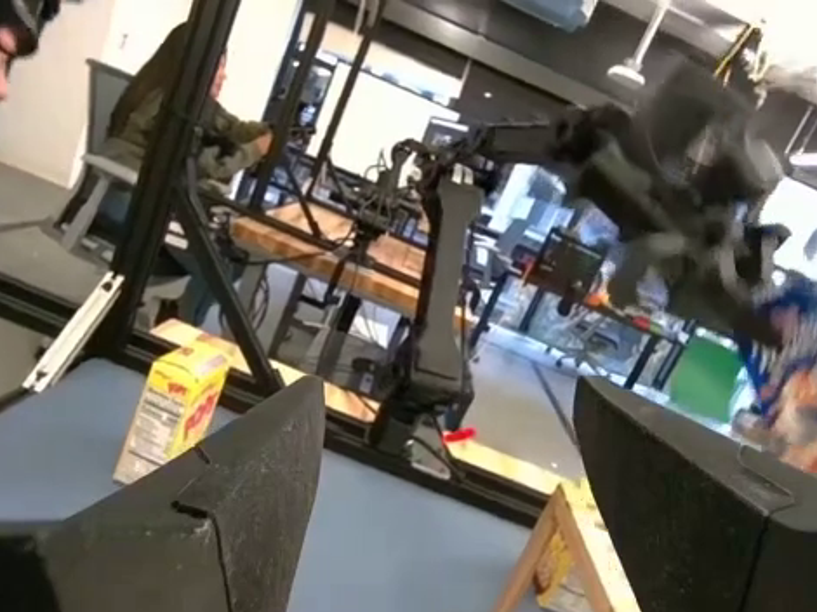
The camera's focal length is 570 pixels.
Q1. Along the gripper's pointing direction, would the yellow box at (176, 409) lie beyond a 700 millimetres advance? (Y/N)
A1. N

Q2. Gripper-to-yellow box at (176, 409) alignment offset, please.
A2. 206 millimetres left, 189 millimetres down

